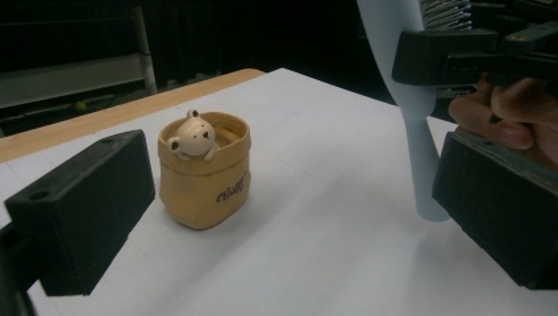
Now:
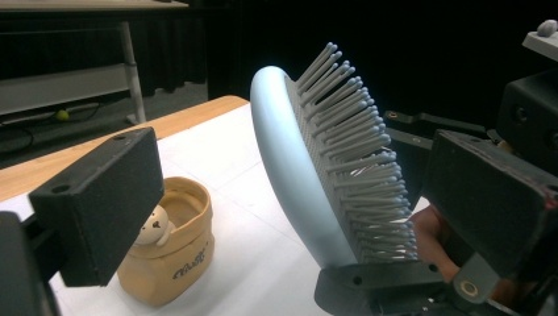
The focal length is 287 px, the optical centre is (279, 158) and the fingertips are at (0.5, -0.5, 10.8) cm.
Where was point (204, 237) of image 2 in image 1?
[243, 165]
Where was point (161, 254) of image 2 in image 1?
[207, 172]
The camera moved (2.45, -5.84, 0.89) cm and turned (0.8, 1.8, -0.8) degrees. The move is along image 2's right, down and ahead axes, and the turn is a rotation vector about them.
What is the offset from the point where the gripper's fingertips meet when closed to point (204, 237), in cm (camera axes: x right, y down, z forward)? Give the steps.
Match in image 1: (243, 165)
Lens distortion: small
With the camera's turn undone = (243, 165) rotated by (-0.8, -1.8, 0.8) degrees = (234, 168)
Parallax in y = 168 - 237 = -69 px
Pixels from centre = 168 - 158 = 10 px
Depth = (focal length * move down - pixels from centre * move ahead) / parallax = (287 * (-5.84) - 10 * 0.89) / (-69) = (-1676.08 - 8.9) / (-69) = -1684.98 / (-69) = 24.4 cm
Right of the camera = (x - centre x) * depth / focal length = (204 - 279) * 24.4 / 287 = -6.4 cm
Down from the camera = (y - centre y) * depth / focal length = (237 - 158) * 24.4 / 287 = 6.7 cm
From the fingertips = (right, down, depth) - fingertips = (-6.4, 6.7, 24.4) - (0.5, -0.5, 10.8) = (-6.9, 7.2, 13.6) cm
Between the fingers? no
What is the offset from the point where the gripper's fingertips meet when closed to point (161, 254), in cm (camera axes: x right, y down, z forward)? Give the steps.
Match in image 1: (207, 172)
Lens distortion: small
With the camera's turn undone = (207, 172) rotated by (-0.8, -1.8, 0.8) degrees = (197, 175)
Parallax in y = 175 - 254 = -79 px
Pixels from centre = 175 - 158 = 17 px
Depth = (focal length * move down - pixels from centre * move ahead) / parallax = (287 * (-5.84) - 17 * 0.89) / (-79) = (-1676.08 - 15.13) / (-79) = -1691.21 / (-79) = 21.4 cm
Right of the camera = (x - centre x) * depth / focal length = (161 - 279) * 21.4 / 287 = -8.8 cm
Down from the camera = (y - centre y) * depth / focal length = (254 - 158) * 21.4 / 287 = 7.2 cm
From the fingertips = (right, down, depth) - fingertips = (-8.8, 7.2, 21.4) - (0.5, -0.5, 10.8) = (-9.3, 7.7, 10.6) cm
Between the fingers? no
